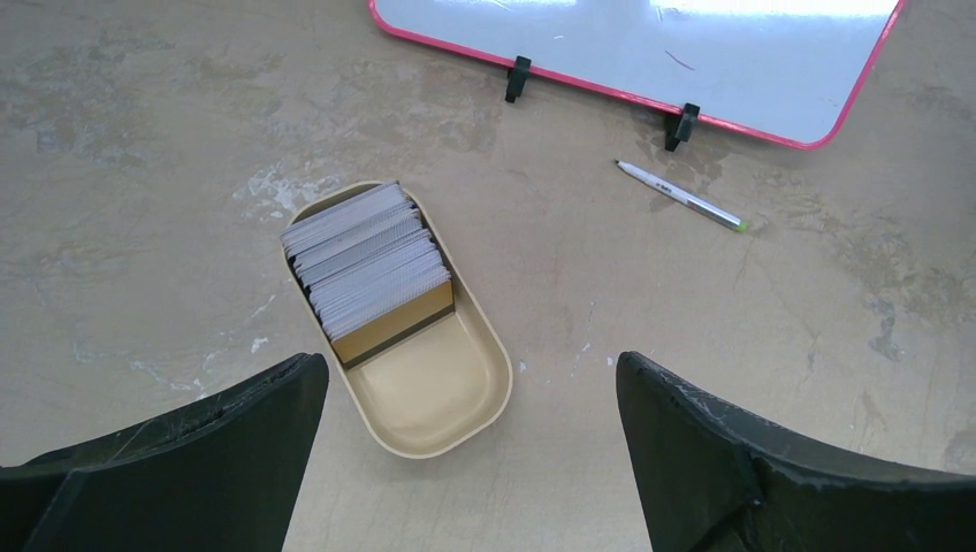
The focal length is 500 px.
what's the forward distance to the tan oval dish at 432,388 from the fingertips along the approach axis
10.3 centimeters
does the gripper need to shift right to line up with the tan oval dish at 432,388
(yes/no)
no
